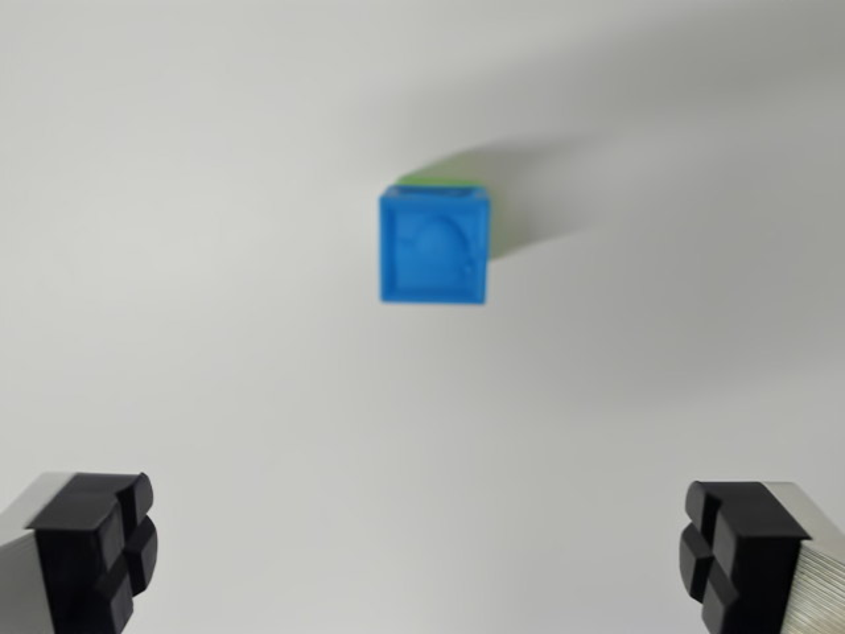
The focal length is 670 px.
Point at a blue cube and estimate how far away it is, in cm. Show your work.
Location: (436, 227)
Edge pixels: (380, 244), (487, 244)
Size in pixels = 487 − 380 = 107 px
Real size ≈ 5.3 cm
Depth = focal length × real size / size in pixels = 670 × 5.3 / 107 = 33.2 cm
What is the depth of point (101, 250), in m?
0.436
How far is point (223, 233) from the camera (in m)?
0.431
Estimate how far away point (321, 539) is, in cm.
49.6
